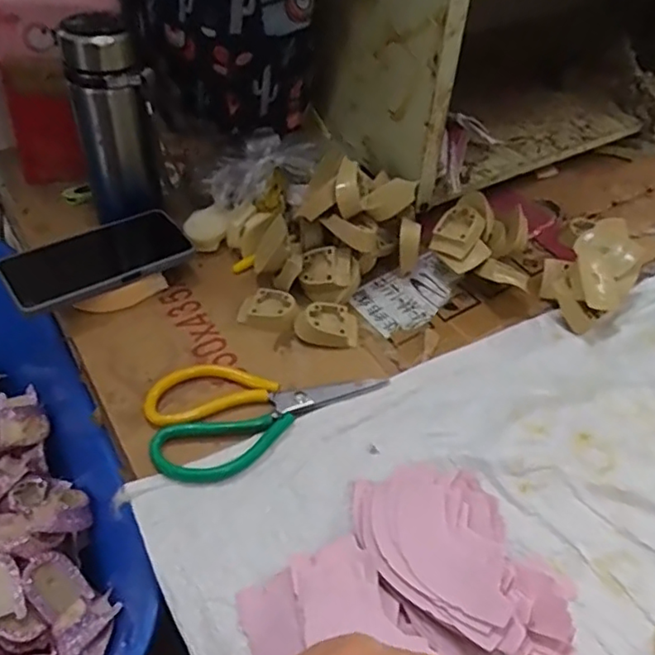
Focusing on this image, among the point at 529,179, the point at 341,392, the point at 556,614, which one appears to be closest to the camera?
the point at 556,614

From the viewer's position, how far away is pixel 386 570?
384 millimetres

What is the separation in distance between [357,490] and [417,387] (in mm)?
112

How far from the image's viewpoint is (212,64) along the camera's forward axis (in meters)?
0.559

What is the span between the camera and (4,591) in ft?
1.644

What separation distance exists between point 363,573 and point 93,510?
290 mm

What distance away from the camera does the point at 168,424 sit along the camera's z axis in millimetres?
467

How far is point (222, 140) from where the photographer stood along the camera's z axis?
663mm

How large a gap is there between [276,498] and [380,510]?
77 mm

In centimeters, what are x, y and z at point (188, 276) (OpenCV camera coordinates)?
(-13.8, -5.1, 59.9)

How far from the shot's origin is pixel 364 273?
586 millimetres

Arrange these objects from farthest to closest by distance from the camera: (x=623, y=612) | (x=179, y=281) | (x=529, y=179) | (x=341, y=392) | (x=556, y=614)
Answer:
(x=529, y=179) > (x=179, y=281) > (x=341, y=392) > (x=623, y=612) > (x=556, y=614)

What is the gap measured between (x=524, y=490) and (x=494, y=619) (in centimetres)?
12.8

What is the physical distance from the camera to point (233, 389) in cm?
49.8

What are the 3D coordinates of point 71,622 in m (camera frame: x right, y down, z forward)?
(-0.206, 0.238, 0.485)

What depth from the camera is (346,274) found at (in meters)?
0.562

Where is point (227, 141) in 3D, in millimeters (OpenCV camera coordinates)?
(-111, -205, 664)

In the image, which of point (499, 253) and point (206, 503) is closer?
point (206, 503)

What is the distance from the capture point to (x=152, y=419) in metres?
0.475

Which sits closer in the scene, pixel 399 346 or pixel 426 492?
pixel 426 492

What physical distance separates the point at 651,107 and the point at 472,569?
61.5cm

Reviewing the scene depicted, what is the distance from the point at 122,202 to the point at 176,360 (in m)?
0.204
